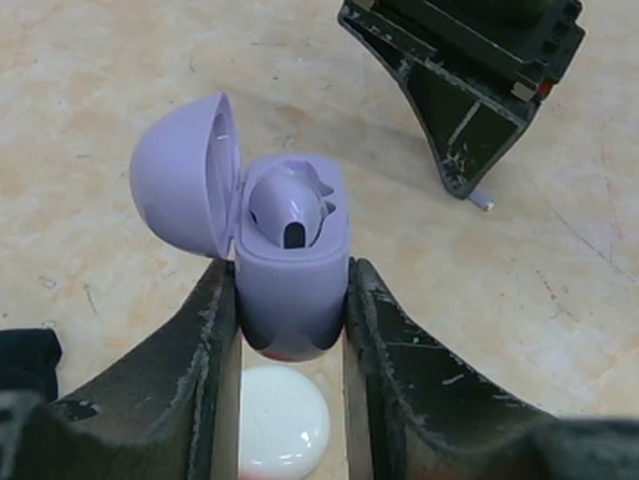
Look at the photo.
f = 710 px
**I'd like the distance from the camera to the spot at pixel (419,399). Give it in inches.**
3.2 in.

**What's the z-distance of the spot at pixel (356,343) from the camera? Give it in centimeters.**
11.0 cm.

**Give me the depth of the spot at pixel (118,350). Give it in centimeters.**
31.9 cm.

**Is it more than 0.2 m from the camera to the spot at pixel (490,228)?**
Yes.

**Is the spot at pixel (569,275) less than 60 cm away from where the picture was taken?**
Yes.

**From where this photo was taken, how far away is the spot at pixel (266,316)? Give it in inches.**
4.7 in.

